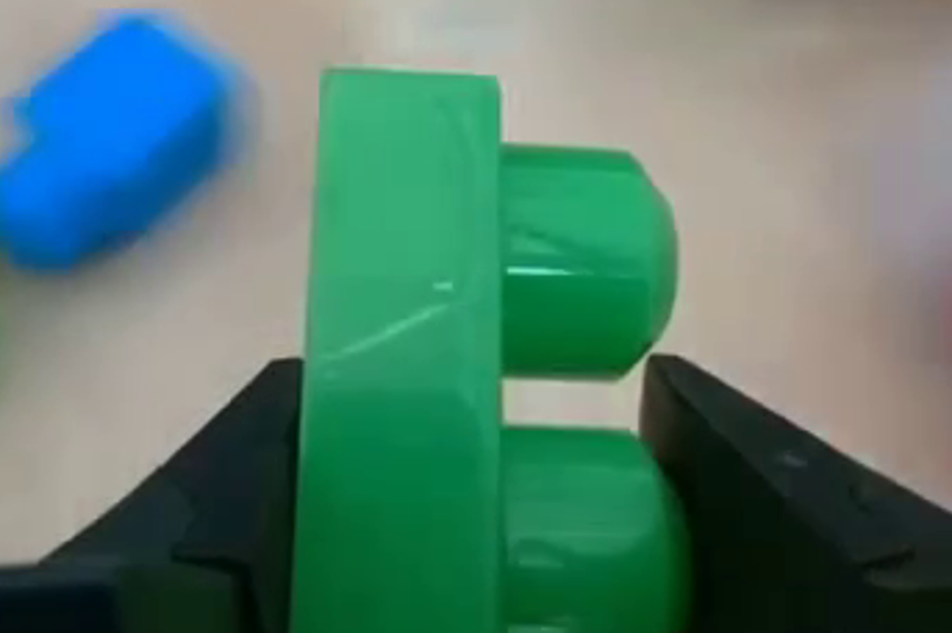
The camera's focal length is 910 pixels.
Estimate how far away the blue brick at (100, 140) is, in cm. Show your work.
True span ≈ 3.6 cm
Edge pixels: (45, 75), (163, 215)
Span in the image = sqrt((163 - 45)^2 + (215 - 75)^2) = 183 px
Depth = focal length * true span / span in the image = 910 * 3.6 / 183 = 17.9 cm
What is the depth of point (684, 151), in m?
0.213
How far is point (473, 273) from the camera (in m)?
0.085
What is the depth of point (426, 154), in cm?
8.9
